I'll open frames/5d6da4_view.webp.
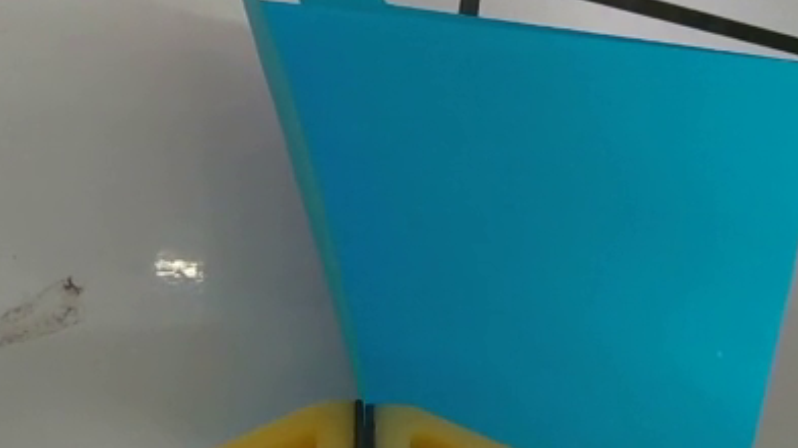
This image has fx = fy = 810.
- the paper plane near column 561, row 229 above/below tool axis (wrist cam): 12 mm up.
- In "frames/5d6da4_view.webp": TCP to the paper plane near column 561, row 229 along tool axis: 28 mm.
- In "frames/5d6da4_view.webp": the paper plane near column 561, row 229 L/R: Right.
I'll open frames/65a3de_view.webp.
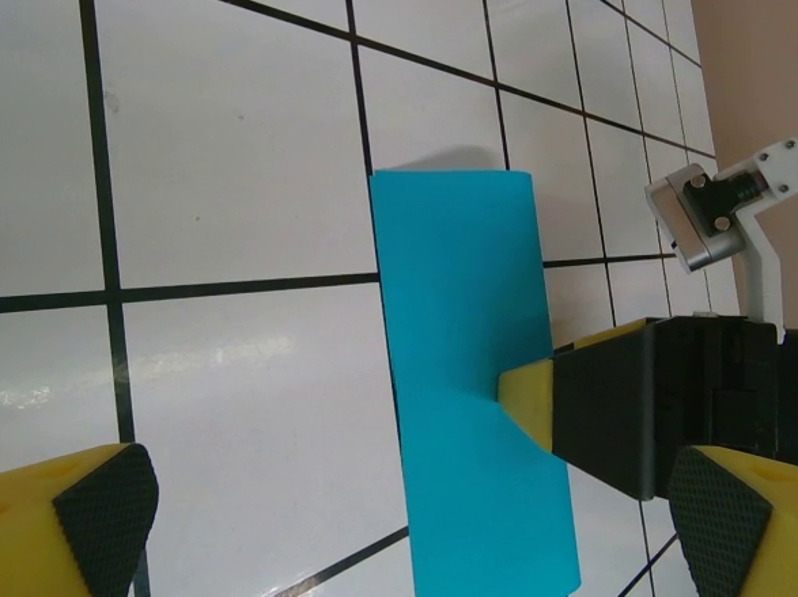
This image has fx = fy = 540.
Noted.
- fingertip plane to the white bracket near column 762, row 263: 116 mm.
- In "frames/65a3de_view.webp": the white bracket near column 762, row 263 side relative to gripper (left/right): Right.
